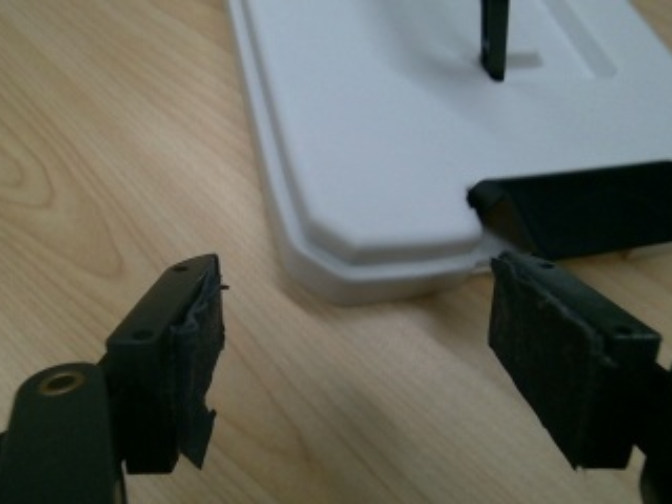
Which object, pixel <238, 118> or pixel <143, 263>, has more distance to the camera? Pixel <238, 118>
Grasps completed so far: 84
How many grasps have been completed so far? So far, 84 grasps have been completed.
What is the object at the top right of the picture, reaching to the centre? It is a pale plastic object like a case or lid, with a rounded corner and black parts.
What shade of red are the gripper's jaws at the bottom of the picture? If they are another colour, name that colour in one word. Black
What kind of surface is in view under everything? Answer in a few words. A light wood-grain surface.
